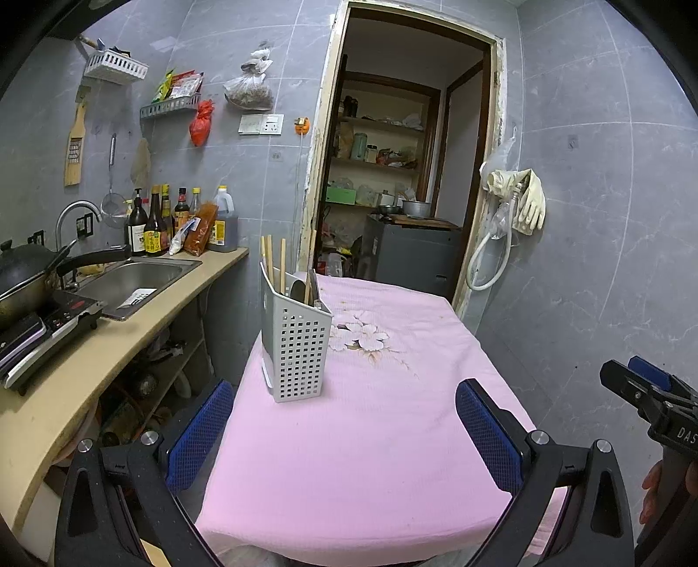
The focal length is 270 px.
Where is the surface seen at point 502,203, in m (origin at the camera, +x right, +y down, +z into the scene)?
(0.606, -0.389, 0.851)

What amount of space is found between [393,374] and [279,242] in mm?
764

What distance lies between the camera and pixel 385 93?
5.938 feet

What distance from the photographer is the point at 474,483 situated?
253 mm

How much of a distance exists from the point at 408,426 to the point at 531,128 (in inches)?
47.08

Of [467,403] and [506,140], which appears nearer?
[467,403]

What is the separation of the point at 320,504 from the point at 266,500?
0.057 m

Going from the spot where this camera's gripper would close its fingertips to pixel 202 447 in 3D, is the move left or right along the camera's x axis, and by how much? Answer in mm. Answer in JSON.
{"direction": "left", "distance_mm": 51}

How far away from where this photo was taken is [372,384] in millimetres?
422

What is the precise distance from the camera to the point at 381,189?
2.208 metres

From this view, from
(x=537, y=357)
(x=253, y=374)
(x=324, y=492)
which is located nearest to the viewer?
(x=324, y=492)

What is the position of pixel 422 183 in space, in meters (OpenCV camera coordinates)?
(0.655, -1.021, 2.044)

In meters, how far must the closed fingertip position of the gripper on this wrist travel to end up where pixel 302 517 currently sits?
0.199

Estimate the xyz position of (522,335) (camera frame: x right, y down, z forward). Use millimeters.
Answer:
(666, 118, 843)

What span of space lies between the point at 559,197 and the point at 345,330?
2.798 feet

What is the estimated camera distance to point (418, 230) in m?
1.382

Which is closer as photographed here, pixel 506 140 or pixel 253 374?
pixel 253 374

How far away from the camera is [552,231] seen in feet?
2.305

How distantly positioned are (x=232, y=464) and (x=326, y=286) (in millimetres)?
544

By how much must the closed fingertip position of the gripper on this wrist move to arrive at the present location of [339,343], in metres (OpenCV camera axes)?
(-0.010, 0.042, 0.388)

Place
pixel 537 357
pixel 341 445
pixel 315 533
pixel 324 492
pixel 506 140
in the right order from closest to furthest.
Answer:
1. pixel 315 533
2. pixel 324 492
3. pixel 341 445
4. pixel 537 357
5. pixel 506 140

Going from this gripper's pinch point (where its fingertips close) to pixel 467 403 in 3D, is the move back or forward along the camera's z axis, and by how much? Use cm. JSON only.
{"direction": "back", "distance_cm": 3.5}

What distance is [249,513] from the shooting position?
0.644 ft

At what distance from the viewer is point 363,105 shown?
187.2cm

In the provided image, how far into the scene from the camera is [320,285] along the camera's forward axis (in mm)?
725

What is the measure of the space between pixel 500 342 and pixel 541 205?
57.6 cm

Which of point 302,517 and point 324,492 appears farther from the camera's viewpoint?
point 324,492
